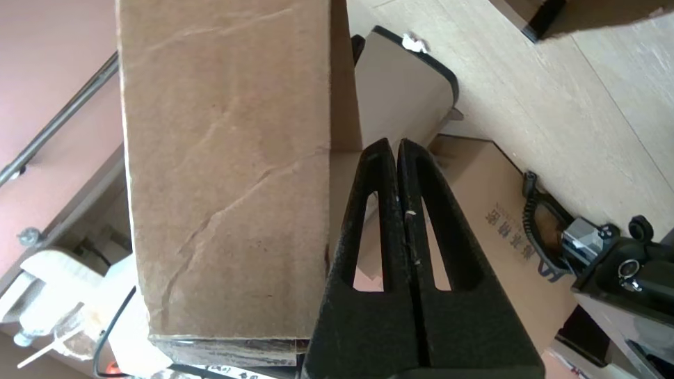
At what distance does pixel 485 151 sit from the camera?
0.946 metres

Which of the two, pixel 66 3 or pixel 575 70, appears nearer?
pixel 575 70

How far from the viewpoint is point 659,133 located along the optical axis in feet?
1.735

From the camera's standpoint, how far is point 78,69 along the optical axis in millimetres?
979

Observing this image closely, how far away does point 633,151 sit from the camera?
1.996 feet

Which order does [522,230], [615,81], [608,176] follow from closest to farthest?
[615,81] → [608,176] → [522,230]

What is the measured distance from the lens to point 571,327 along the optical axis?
1.084 meters

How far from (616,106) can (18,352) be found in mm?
1121

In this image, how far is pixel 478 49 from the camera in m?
0.671

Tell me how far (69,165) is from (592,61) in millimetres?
1025

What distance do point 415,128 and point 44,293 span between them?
2.583 feet

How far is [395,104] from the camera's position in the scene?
33.94 inches

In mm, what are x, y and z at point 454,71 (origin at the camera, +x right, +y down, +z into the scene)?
(214, -214, 794)

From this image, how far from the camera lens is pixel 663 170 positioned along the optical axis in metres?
0.594

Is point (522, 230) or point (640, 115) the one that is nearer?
point (640, 115)

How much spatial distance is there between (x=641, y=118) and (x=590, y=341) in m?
0.756

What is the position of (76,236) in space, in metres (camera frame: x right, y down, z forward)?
(-0.467, 0.084, 0.830)

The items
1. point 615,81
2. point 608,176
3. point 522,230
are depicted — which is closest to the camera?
point 615,81

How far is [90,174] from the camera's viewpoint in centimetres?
102.3

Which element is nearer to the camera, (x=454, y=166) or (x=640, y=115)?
(x=640, y=115)

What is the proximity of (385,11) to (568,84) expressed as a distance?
348 millimetres

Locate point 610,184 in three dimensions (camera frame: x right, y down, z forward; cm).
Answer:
(46.9, -0.8, 74.3)

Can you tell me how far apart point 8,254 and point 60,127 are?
0.989ft
